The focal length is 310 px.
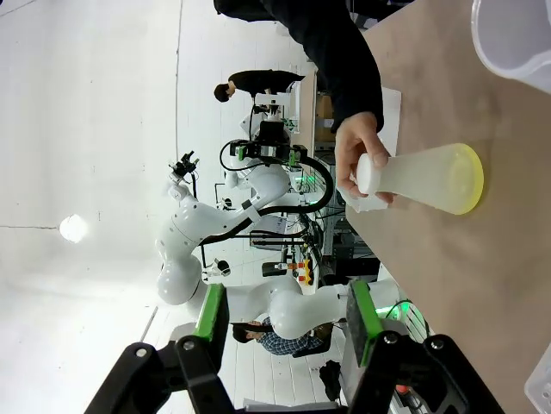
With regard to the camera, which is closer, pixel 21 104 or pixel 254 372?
pixel 254 372

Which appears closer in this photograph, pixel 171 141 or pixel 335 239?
pixel 335 239

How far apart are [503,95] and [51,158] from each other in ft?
16.555

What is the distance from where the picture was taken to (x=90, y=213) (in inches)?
164.73

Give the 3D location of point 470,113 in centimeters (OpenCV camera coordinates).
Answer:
(28.4, -14.4, 38.0)

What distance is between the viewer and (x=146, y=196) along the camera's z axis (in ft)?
14.203

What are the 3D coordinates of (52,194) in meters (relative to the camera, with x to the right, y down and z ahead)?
(-3.421, -0.269, 3.897)

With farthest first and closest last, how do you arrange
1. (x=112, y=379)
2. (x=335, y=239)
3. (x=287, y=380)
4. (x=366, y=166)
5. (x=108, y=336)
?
(x=108, y=336) > (x=287, y=380) > (x=335, y=239) > (x=366, y=166) > (x=112, y=379)

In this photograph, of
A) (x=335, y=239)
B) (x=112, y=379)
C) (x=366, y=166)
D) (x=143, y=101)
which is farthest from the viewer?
(x=143, y=101)

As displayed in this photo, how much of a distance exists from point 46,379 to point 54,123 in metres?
3.421

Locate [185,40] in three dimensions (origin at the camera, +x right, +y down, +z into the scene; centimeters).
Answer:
(-125.0, -234.9, 372.7)

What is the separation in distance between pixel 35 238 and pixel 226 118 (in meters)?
3.650

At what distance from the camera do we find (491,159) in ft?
1.128

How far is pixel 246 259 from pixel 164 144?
2.029 metres

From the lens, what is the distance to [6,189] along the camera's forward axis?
356.9 cm

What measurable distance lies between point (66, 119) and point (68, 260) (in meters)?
2.245

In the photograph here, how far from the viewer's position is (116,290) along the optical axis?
3.940 metres

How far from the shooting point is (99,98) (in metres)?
3.706

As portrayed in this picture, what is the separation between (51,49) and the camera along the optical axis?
10.652ft

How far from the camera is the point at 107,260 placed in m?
4.492

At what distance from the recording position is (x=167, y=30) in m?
3.616

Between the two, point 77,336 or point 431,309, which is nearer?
point 431,309

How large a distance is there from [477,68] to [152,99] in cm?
430.4
